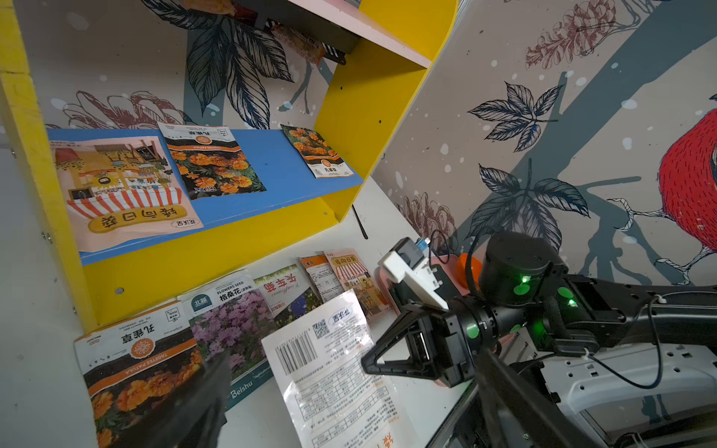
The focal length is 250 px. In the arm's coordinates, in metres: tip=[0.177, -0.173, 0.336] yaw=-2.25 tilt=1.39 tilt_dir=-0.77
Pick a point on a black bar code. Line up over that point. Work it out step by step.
Black bar code: at (297, 353)
Where the gripper would land: below the image
Offset right in the image ≈ 0.022 m
Offset up in the image ≈ 0.084 m
Image right, in the arm's axes = (cos(yaw), sin(yaw)) = (cos(-2.25), sin(-2.25)) = (-0.628, -0.778)
Image up, in the arm's axes = (-sin(yaw), cos(yaw)) = (0.778, -0.628)
Move = offset right × image right + offset up × image up = 0.022 × (-0.628, -0.778) + 0.084 × (0.778, -0.628) = (0.052, -0.070) m
New position = tip + move = (0.177, -0.173) + (0.052, -0.070) = (0.229, -0.243) m
Length of the move = √(0.052² + (-0.070)²) = 0.087 m
Lined up before moving (within 0.02 m)? 0.087 ≥ 0.02, so no
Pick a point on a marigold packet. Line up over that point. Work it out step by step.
Marigold packet: at (215, 168)
Where the gripper would land: below the image
Offset right in the image ≈ -0.156 m
Offset up in the image ≈ 0.315 m
Image right, in the arm's axes = (cos(yaw), sin(yaw)) = (cos(-2.25), sin(-2.25)) = (-0.628, -0.778)
Image up, in the arm's axes = (-sin(yaw), cos(yaw)) = (0.778, -0.628)
Move = offset right × image right + offset up × image up = -0.156 × (-0.628, -0.778) + 0.315 × (0.778, -0.628) = (0.343, -0.076) m
New position = tip + move = (0.177, -0.173) + (0.343, -0.076) = (0.520, -0.249) m
Length of the move = √(0.343² + (-0.076)²) = 0.351 m
Lined up before moving (within 0.02 m)? 0.351 ≥ 0.02, so no
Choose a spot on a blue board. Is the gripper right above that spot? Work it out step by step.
Blue board: at (292, 185)
Where the gripper would land: below the image
Offset right in the image ≈ -0.037 m
Offset up in the image ≈ 0.357 m
Image right, in the arm's axes = (cos(yaw), sin(yaw)) = (cos(-2.25), sin(-2.25)) = (-0.628, -0.778)
Image up, in the arm's axes = (-sin(yaw), cos(yaw)) = (0.778, -0.628)
Move = offset right × image right + offset up × image up = -0.037 × (-0.628, -0.778) + 0.357 × (0.778, -0.628) = (0.301, -0.195) m
New position = tip + move = (0.177, -0.173) + (0.301, -0.195) = (0.478, -0.368) m
Length of the move = √(0.301² + (-0.195)²) = 0.359 m
Lined up (within 0.02 m)? 0.359 ≥ 0.02, so no
